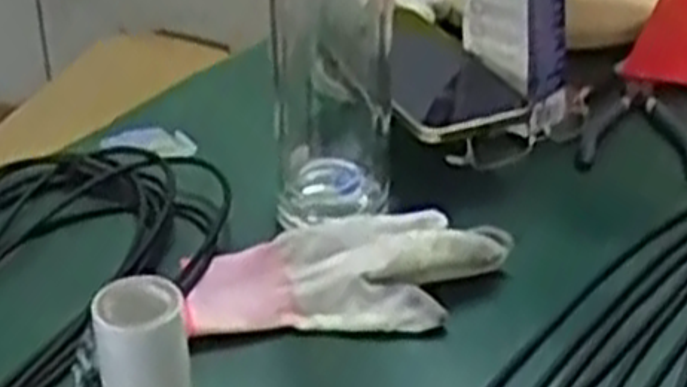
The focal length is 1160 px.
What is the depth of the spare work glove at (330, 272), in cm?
61.3
